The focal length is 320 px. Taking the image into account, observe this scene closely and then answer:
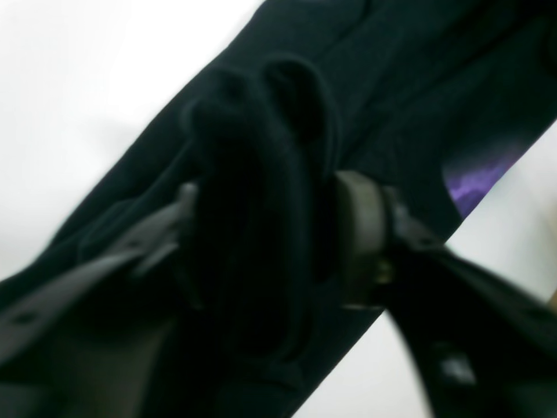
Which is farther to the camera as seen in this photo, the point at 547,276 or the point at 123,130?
the point at 547,276

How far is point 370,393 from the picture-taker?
198mm

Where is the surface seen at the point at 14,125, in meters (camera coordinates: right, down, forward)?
(-0.133, -0.042, 0.161)

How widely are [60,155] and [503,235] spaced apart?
0.289 meters

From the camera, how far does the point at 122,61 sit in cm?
16.5

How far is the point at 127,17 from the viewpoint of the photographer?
164mm

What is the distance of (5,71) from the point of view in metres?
0.160

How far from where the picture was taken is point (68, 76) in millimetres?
163

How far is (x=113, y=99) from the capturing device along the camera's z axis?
16.6 centimetres

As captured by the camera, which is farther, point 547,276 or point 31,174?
point 547,276

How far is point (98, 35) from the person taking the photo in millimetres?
163

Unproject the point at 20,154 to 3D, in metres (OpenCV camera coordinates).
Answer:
(-0.131, -0.028, 0.162)

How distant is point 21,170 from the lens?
0.535 feet

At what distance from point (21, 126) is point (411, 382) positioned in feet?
0.882

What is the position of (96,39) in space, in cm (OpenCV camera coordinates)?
(-9.3, -8.6, 16.3)

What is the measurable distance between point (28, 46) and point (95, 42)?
0.106 ft

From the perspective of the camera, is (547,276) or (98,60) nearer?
(98,60)

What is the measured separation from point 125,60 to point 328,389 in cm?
22.0

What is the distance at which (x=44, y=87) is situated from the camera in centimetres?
16.2

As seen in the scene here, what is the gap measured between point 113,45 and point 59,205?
8.7 cm
